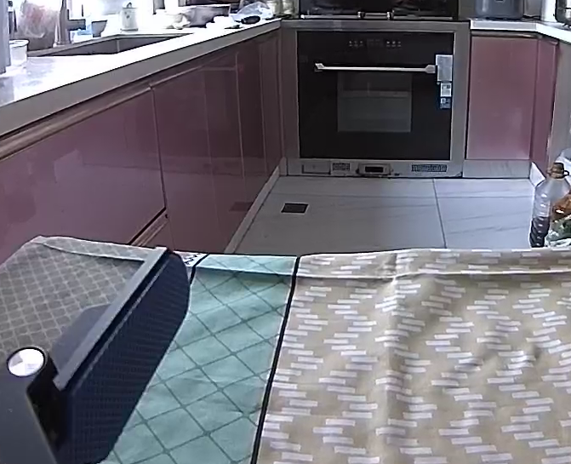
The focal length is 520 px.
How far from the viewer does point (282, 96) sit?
2503 mm

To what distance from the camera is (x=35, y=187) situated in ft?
2.533

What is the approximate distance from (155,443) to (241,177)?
175.3cm

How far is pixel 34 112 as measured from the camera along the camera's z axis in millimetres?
752

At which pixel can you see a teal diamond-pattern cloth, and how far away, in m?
[191, 386], 0.320 m

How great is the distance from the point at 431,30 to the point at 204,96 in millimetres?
1251

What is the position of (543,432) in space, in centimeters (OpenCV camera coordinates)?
(13.4, 12.1, 25.5)

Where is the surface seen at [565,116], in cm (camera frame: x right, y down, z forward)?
(114.7, -44.5, 189.8)

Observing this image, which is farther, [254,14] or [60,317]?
[254,14]

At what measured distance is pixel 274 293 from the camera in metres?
0.410

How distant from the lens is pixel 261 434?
28.3cm

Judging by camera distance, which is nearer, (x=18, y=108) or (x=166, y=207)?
(x=18, y=108)

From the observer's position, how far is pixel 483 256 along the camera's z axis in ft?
1.364

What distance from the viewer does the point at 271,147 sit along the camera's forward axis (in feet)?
8.105

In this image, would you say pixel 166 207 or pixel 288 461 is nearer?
pixel 288 461

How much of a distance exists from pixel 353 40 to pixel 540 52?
35.46 inches

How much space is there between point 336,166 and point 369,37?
0.673m

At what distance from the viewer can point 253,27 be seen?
1.889m
